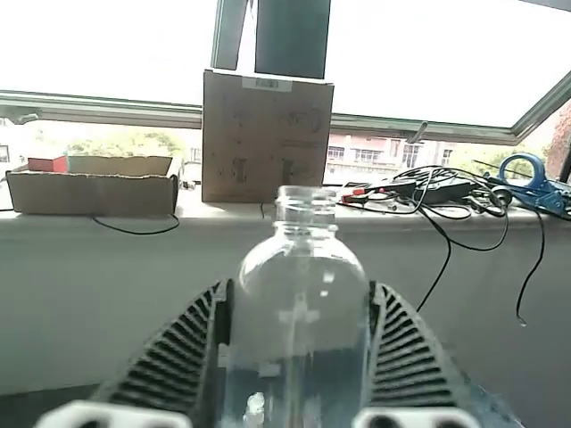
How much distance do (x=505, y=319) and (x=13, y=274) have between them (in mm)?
830

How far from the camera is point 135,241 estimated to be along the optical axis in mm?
526

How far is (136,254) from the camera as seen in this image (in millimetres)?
533

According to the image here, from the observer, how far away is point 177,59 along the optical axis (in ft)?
2.806

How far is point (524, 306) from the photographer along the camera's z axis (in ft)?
2.621

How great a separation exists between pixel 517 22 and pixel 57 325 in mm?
1106

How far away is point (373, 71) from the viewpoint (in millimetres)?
949

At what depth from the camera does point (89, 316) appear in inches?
21.58

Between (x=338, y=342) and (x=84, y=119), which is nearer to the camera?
(x=338, y=342)

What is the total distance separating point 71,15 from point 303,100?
1.785 feet

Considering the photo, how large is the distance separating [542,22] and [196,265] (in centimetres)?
97.4

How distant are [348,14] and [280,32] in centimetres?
33.7

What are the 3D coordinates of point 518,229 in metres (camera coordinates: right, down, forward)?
(0.399, 0.027, 0.723)

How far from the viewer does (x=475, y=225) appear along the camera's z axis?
67.7 cm

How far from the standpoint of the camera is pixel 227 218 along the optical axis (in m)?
0.531

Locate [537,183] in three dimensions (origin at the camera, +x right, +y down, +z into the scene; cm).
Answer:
(42.6, -5.5, 71.2)

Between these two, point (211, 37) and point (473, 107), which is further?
point (473, 107)

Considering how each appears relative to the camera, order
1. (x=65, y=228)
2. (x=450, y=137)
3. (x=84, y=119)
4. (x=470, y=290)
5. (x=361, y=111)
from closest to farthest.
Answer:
(x=65, y=228) < (x=470, y=290) < (x=84, y=119) < (x=361, y=111) < (x=450, y=137)

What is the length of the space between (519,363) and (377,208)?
1.788 ft

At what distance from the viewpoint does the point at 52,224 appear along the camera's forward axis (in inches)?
18.40

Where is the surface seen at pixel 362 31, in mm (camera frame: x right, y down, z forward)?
(147, -403, 888)

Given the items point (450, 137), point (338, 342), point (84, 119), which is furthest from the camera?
point (450, 137)

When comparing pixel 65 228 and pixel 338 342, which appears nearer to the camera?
pixel 338 342
